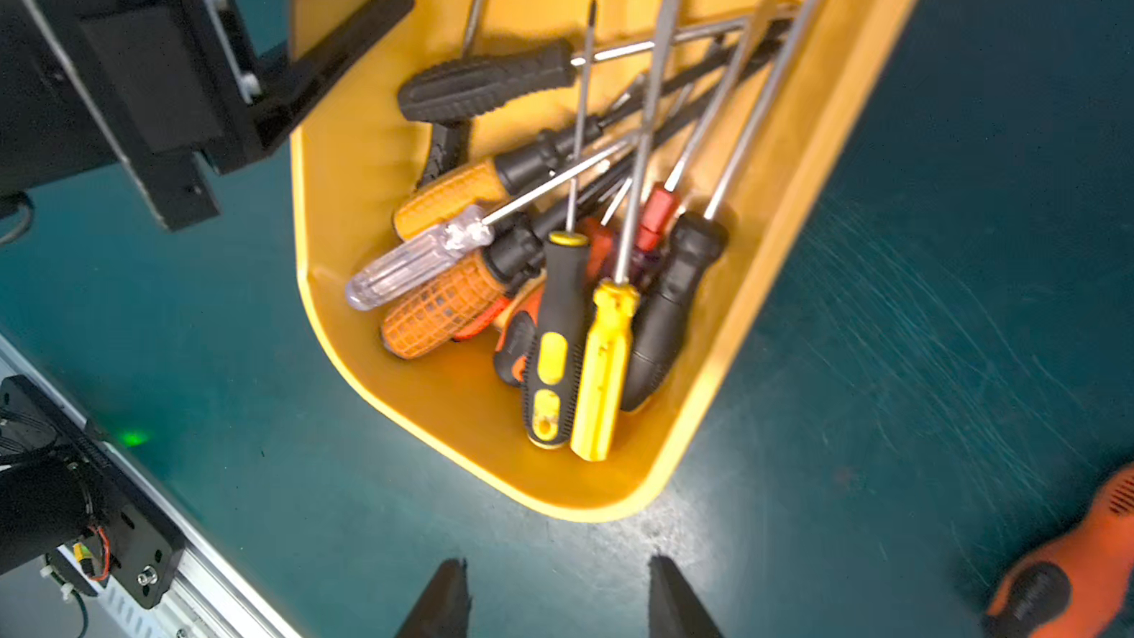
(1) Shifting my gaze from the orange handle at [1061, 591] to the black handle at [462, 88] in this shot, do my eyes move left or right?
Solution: left
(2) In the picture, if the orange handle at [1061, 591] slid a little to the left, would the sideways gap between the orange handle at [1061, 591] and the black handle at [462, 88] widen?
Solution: no
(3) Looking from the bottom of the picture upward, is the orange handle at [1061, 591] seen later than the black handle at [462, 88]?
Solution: no
